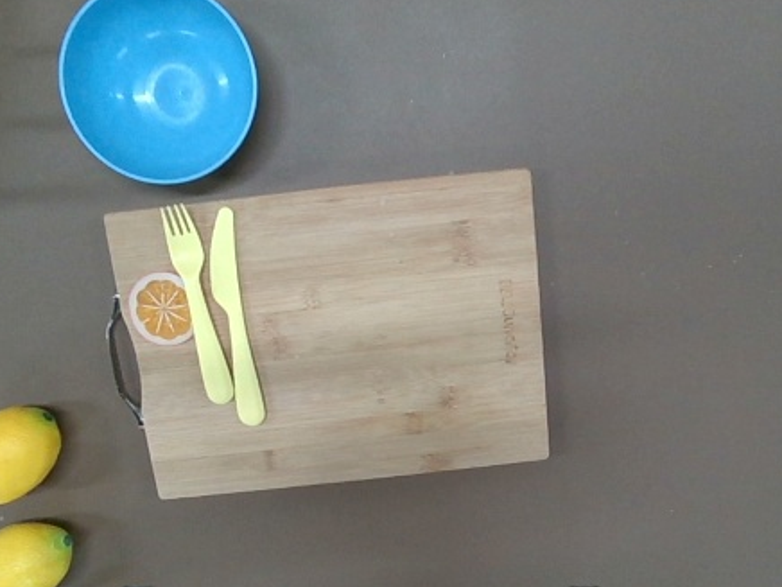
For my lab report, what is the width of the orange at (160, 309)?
4.7cm
